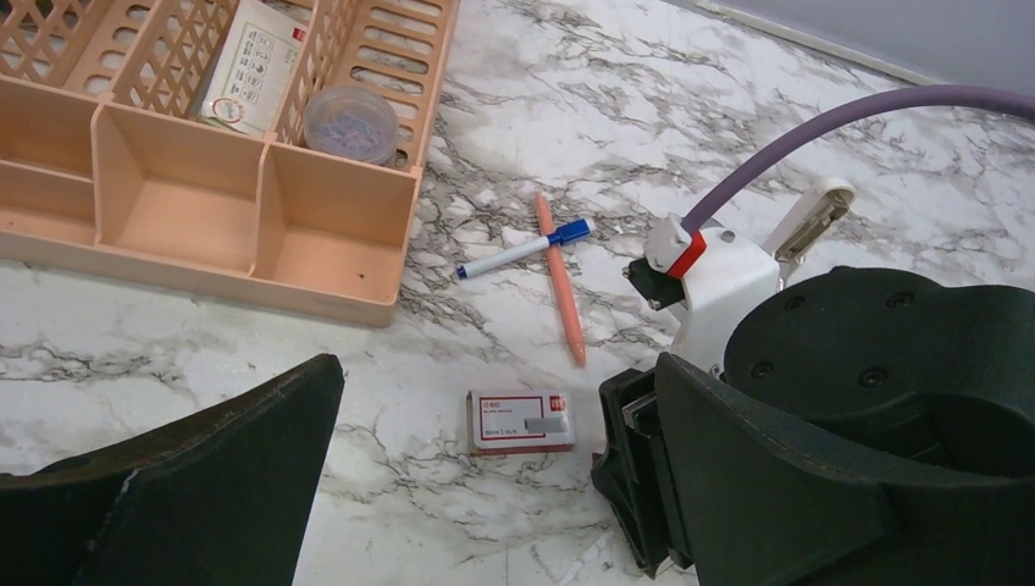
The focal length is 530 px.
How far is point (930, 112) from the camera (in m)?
0.632
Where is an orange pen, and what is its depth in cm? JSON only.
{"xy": [558, 271], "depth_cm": 39.5}
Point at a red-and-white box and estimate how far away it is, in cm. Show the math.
Pixel: (519, 421)
Edge pixels: (469, 423), (571, 423)
Span in the image = 571 − 469 = 102 px
Physical span ≈ 6.7 cm
Depth = focal length × physical span ÷ span in the image = 530 × 6.7 ÷ 102 = 34.8 cm
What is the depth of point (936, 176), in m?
0.587
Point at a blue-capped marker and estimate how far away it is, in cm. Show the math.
Pixel: (573, 231)
Edge pixels: (459, 276), (593, 223)
Span in the image = √((593 − 459)² + (276 − 223)²) = 144 px
Physical span ≈ 10.8 cm
Depth = focal length × physical span ÷ span in the image = 530 × 10.8 ÷ 144 = 39.8 cm
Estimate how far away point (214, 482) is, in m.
0.086
